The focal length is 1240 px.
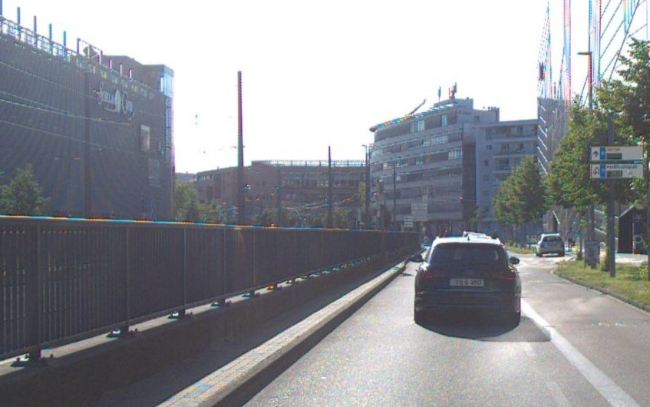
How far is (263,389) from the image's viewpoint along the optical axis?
40.0ft

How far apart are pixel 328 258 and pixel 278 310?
31.2ft

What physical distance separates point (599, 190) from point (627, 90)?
9821 mm

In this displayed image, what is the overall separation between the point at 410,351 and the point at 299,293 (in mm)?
6953

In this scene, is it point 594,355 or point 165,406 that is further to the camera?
point 594,355

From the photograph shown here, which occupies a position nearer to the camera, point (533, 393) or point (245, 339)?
point (533, 393)

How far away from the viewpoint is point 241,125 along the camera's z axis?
225ft

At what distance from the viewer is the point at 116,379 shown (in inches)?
416

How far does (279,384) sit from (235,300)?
17.8ft

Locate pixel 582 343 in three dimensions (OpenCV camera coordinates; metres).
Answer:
(3.68, 1.92, 17.51)

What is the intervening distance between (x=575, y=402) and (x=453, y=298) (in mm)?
8755

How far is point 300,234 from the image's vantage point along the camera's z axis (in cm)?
2478

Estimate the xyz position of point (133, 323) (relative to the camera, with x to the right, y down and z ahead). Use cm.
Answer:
(-176, 107, 1183)

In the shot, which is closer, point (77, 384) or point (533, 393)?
point (77, 384)

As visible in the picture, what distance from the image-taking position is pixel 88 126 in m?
69.3

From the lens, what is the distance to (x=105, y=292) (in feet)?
36.1

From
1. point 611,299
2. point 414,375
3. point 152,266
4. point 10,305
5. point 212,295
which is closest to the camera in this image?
point 10,305

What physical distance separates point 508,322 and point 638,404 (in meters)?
10.6

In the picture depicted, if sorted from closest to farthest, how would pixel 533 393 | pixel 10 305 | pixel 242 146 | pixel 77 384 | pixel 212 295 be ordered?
1. pixel 10 305
2. pixel 77 384
3. pixel 533 393
4. pixel 212 295
5. pixel 242 146

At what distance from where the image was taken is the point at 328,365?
14.5 metres

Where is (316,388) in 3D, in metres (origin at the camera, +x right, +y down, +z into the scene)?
(-0.08, 1.76, 12.41)

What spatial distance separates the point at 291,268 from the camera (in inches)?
913

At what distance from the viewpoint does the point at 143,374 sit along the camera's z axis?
37.7 feet
